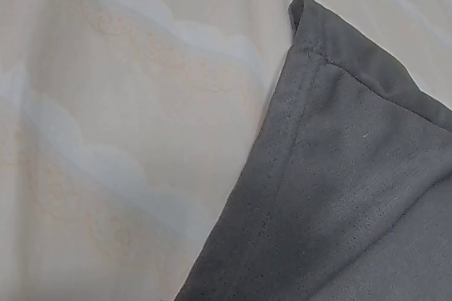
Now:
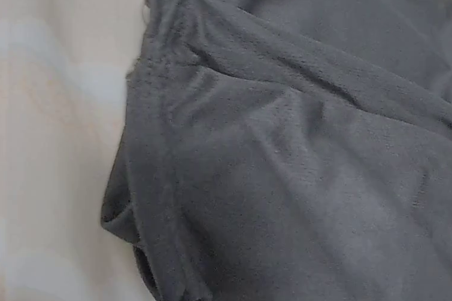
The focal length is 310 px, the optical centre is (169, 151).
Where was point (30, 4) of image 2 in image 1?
[4, 288]
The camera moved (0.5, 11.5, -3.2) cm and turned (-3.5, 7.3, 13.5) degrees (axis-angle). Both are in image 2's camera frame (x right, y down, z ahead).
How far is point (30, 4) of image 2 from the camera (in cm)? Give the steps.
Match in image 1: (4, 288)
Lens distortion: too large to triangulate
Depth ~ 11.8 cm
